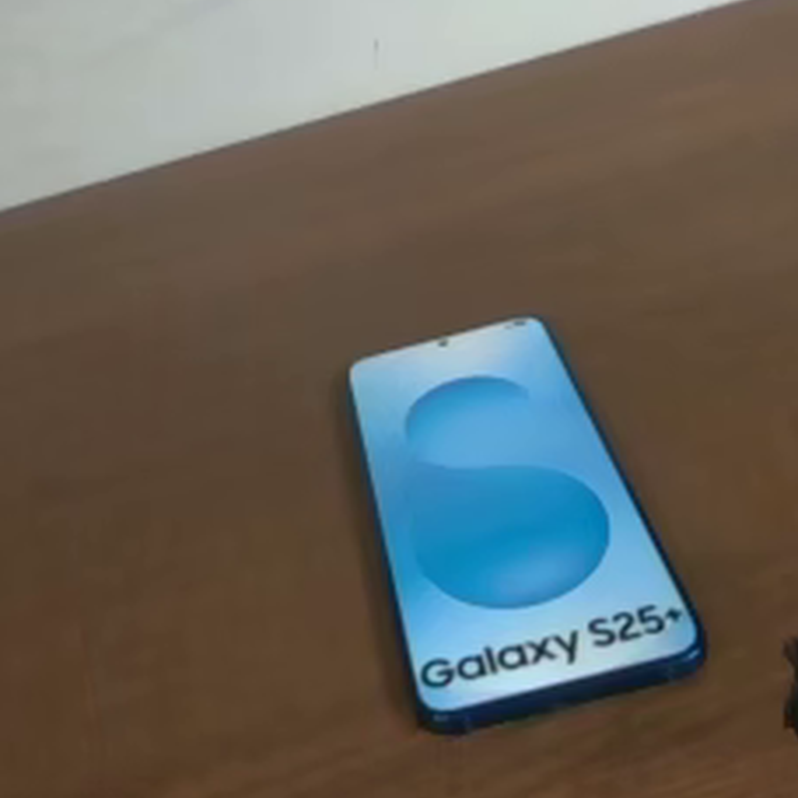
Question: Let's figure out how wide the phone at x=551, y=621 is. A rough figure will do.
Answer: Around 0.07 m, I'd say.

